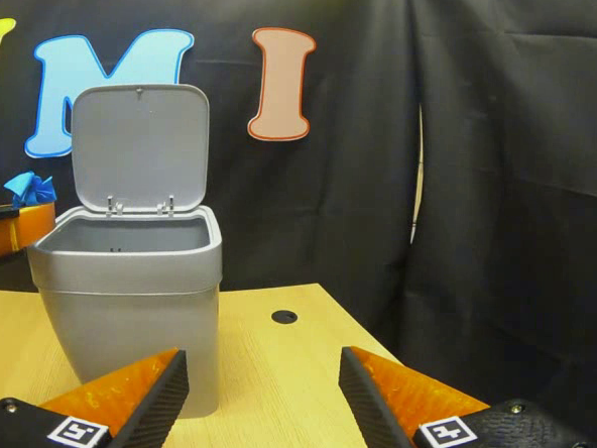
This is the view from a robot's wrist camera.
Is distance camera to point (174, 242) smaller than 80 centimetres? yep
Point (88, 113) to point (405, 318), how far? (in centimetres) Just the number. 83.3
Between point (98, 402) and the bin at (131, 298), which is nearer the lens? point (98, 402)
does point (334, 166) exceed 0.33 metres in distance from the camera yep
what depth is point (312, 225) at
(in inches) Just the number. 30.6
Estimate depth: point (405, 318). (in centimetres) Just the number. 77.0
